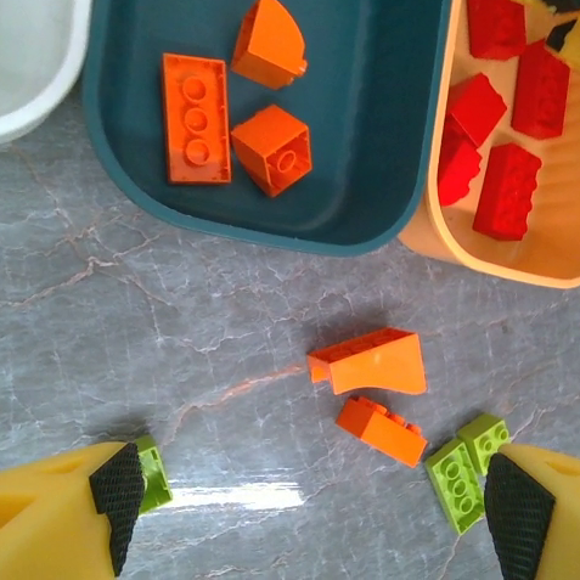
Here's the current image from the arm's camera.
In the camera view, is neither 'the gripper is right of the orange lego @ (193, 80)' nor 'the orange lego @ (193, 80) is left of the gripper' false? Answer: yes
The red lego @ (510, 185) would fall on which page of a book spread, left or right, if the image is printed mirrored? Answer: left
To start with the leftmost of the two items in the image, which should the arm pick up, the orange lego @ (193, 80) or the green lego @ (450, 467)? Answer: the orange lego
From the camera's view, to which side is the gripper displaced from the green lego @ (450, 467), right or left? Answer: left
